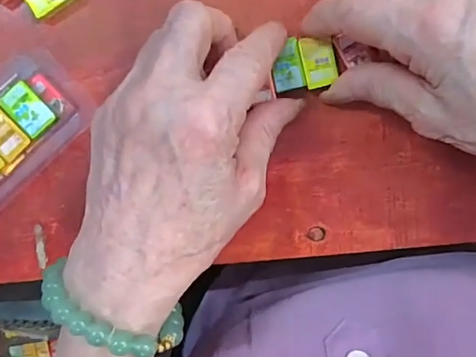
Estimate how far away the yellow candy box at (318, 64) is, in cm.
23.2
